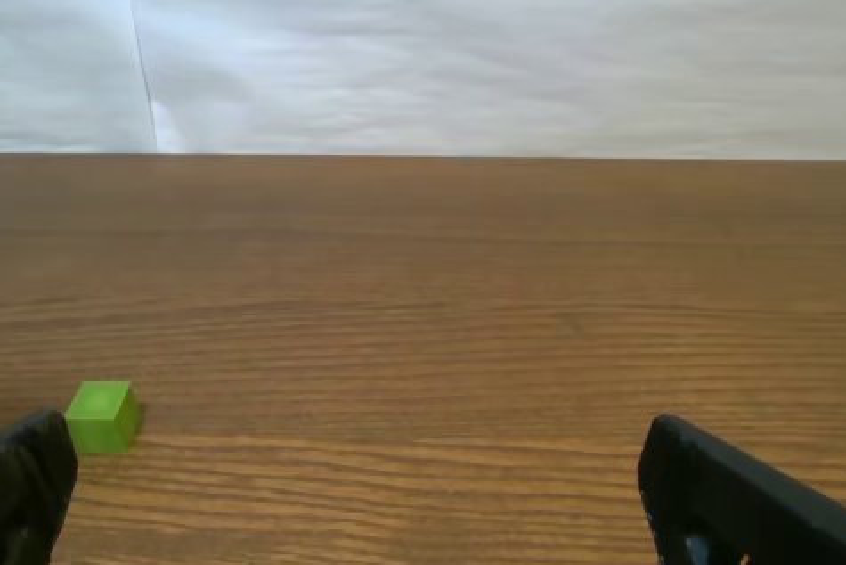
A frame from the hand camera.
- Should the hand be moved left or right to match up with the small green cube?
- That's left.
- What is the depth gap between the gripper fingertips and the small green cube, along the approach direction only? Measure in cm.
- Approx. 14.4 centimetres.
